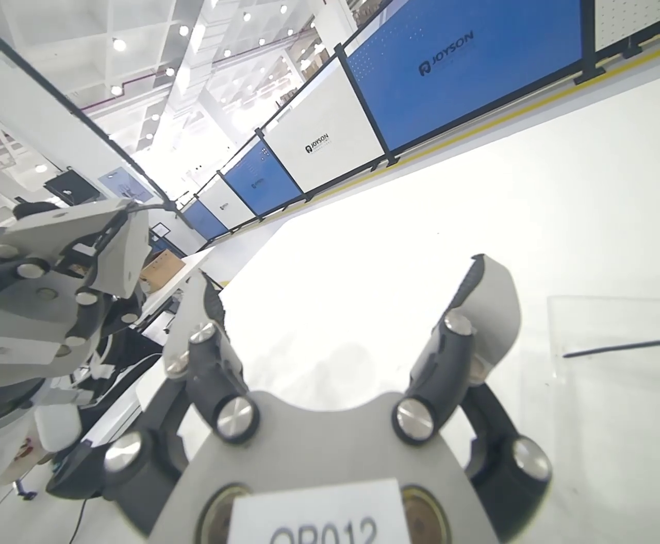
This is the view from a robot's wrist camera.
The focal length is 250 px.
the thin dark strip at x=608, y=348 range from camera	5.5 inches
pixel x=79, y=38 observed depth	130.1 inches
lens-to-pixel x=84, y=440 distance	53.3 inches
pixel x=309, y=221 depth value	24.4 inches
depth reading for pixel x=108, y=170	133.6 inches
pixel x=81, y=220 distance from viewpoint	4.3 inches
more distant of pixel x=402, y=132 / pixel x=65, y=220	Pixel x=402, y=132
